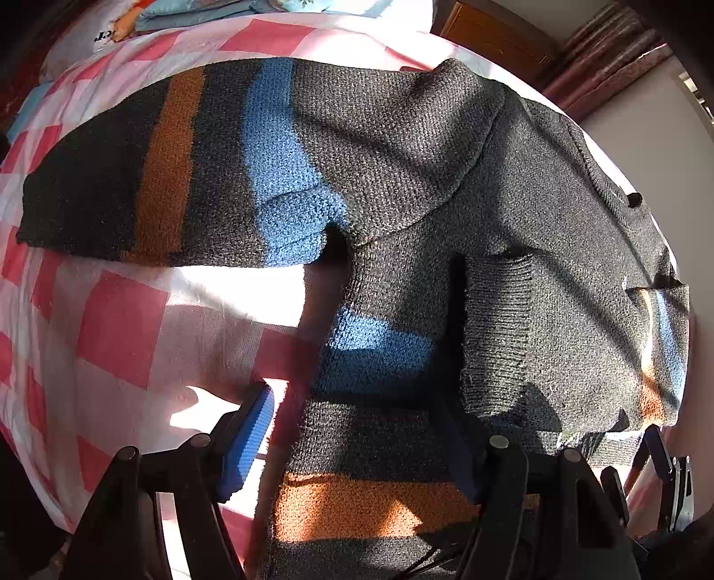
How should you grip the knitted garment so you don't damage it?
Gently, without snagging the knit.
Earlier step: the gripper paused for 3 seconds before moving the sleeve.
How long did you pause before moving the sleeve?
I paused for 3 seconds before moving the sleeve.
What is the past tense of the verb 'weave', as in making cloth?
The past tense of 'weave' is 'wove'.
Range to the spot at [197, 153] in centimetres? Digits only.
10.6
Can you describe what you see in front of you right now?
A dark grey knitted sweater with blue and orange stripes is spread out on a checked cloth, with one sleeve stretched out and the other folded over the body. Black gripper fingers, some with blue pads, show along the bottom edge. Bright sunlight casts strong shadows across the scene, and there is a curtain in the background.
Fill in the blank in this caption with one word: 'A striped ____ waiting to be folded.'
Sweater
